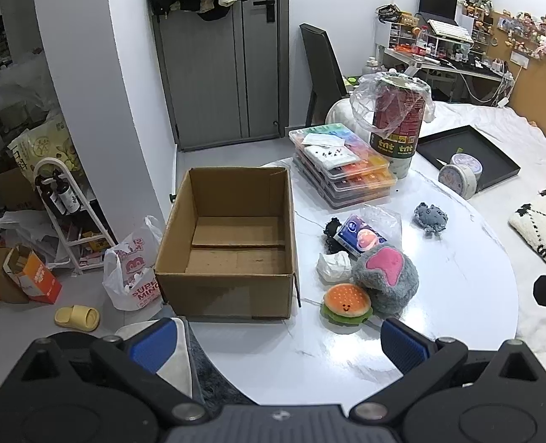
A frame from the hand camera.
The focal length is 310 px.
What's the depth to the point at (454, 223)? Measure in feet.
about 1.7 feet
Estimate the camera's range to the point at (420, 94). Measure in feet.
about 1.6 feet
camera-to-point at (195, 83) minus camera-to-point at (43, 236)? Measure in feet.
about 2.2 feet
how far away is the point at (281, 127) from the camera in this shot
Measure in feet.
about 7.0 feet
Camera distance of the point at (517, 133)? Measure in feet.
about 4.6 feet
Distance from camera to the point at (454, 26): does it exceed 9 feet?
no
